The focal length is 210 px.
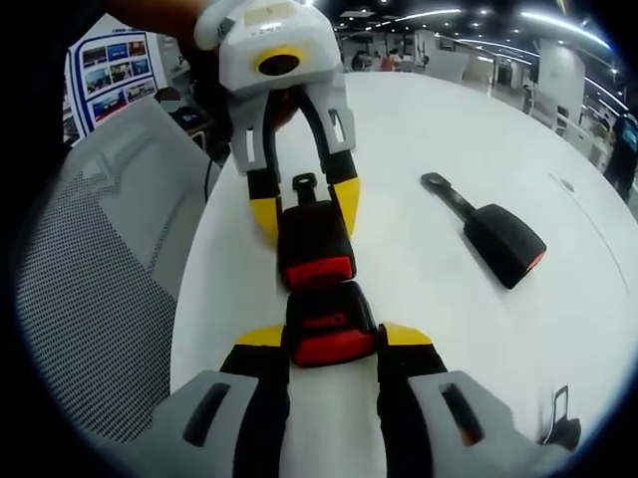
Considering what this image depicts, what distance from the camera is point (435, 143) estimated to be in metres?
0.286

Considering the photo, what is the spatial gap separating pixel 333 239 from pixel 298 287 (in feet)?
0.127

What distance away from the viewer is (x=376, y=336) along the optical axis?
0.337 ft

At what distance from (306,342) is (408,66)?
189.32 inches

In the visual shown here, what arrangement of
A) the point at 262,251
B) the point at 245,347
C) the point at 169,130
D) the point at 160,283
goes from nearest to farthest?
the point at 245,347 → the point at 262,251 → the point at 169,130 → the point at 160,283

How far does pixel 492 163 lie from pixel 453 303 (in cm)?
25.8

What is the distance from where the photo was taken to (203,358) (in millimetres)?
116

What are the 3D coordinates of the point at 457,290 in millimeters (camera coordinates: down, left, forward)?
(41, -95, 129)

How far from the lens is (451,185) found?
0.204 meters

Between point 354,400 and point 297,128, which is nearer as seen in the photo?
point 354,400

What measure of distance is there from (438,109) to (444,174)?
0.382 metres

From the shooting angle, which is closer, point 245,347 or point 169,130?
point 245,347

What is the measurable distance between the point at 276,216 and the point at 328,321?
93 mm

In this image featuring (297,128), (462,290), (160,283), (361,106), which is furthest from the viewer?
(361,106)

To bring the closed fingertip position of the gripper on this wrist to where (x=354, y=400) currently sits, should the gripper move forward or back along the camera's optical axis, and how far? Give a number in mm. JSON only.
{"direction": "back", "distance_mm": 33}

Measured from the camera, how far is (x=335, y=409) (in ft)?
0.295

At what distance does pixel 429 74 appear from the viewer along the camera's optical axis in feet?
3.690

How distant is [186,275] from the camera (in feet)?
0.565

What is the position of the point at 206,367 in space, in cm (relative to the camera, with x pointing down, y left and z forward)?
(9.6, 8.6, 11.1)

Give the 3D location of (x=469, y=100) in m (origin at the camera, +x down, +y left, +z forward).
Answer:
(-0.544, -0.576, 0.570)

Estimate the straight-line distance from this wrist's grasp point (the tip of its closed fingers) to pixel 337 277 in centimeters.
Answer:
3.6

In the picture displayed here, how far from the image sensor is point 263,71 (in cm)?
9.3

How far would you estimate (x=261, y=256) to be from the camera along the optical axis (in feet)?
0.581

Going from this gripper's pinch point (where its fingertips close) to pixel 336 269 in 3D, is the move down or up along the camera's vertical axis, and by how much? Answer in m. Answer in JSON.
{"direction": "up", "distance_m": 0.041}

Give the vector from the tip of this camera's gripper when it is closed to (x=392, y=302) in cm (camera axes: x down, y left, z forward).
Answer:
(-1.6, -4.1, 0.8)

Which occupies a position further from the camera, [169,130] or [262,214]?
[169,130]

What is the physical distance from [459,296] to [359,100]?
24.30 inches
